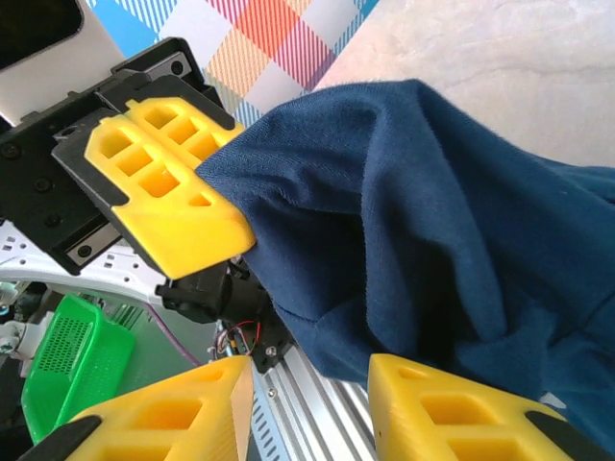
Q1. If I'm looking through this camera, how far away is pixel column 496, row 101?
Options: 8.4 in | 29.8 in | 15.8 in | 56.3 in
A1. 15.8 in

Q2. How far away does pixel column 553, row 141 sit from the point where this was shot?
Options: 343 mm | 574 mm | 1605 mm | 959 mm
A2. 343 mm

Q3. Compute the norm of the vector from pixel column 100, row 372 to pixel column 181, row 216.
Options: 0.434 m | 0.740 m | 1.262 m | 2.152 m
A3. 0.740 m

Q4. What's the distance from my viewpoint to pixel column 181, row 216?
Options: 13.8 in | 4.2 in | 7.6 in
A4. 4.2 in

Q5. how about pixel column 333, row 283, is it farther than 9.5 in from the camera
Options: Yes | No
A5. No

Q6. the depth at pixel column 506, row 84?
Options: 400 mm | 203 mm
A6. 400 mm

